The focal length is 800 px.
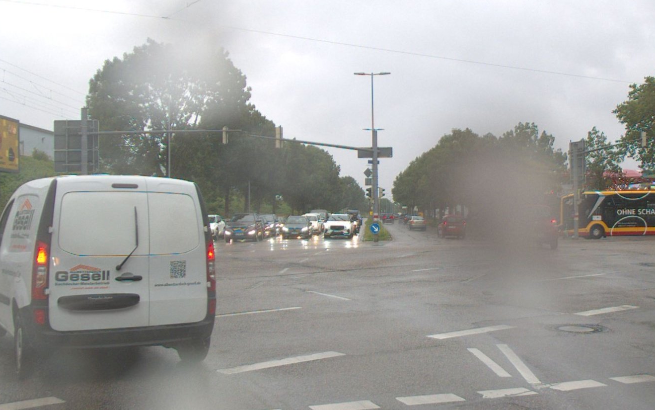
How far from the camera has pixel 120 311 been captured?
694 centimetres

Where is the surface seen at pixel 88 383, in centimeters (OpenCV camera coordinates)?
(-198, 142, 679)

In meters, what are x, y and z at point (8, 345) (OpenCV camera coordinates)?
(-2.60, 1.09, 6.74)

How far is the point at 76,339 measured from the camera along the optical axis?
6.78m

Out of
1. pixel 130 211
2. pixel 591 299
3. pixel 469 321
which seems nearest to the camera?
pixel 130 211

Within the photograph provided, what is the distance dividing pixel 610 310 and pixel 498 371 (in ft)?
16.0

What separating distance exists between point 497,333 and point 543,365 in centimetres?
209

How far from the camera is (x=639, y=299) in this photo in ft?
43.2

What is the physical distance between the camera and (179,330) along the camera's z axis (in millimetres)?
7120

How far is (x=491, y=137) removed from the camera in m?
70.4

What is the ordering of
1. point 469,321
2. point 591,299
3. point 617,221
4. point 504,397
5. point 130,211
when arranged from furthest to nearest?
point 617,221
point 591,299
point 469,321
point 130,211
point 504,397

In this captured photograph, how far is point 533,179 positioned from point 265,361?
222ft

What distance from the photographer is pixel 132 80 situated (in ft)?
180

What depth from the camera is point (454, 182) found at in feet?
240

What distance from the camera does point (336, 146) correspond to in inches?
1850

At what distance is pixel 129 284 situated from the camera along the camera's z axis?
22.9 feet

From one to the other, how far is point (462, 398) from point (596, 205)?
51232mm

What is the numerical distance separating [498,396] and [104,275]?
11.4ft

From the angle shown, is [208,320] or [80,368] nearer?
[80,368]

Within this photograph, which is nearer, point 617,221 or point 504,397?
point 504,397

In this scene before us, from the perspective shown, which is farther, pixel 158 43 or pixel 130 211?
pixel 158 43

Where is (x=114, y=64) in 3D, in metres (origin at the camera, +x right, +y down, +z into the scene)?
(-15.17, -9.58, 58.59)

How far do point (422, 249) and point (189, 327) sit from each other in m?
18.0
